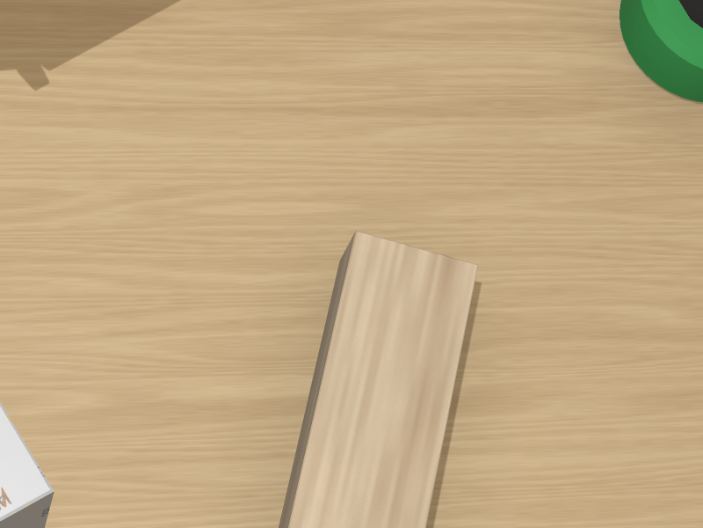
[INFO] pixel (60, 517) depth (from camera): 31 inches
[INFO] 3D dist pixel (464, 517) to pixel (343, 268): 4 inches
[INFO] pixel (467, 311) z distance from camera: 32 inches
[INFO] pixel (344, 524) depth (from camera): 30 inches
